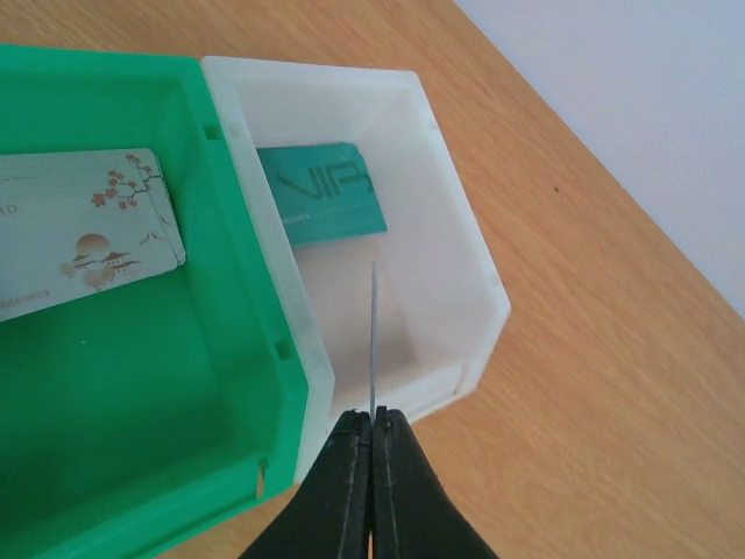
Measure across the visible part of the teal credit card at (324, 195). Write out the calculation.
Physical span ≈ 5.9 cm
Edge pixels: (307, 145), (339, 239)
Span in pixels = √((339 − 307)² + (239 − 145)²) = 99 px
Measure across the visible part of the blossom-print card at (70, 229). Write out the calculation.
Physical span ≈ 5.4 cm
Edge pixels: (54, 173), (89, 293)
Span in pixels = √((89 − 54)² + (293 − 173)²) = 125 px
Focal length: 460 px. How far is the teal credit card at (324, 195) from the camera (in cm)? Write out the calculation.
Depth = focal length × physical span / span in pixels = 460 × 5.9 / 99 = 27.4 cm
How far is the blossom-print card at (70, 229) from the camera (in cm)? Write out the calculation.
Depth = focal length × physical span / span in pixels = 460 × 5.4 / 125 = 19.9 cm
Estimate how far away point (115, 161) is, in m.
0.204
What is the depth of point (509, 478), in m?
0.301
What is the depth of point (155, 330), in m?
0.214
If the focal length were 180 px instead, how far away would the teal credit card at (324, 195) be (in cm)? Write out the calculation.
Depth = focal length × physical span / span in pixels = 180 × 5.9 / 99 = 10.7 cm
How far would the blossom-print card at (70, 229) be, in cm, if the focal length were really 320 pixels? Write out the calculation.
Depth = focal length × physical span / span in pixels = 320 × 5.4 / 125 = 13.8 cm
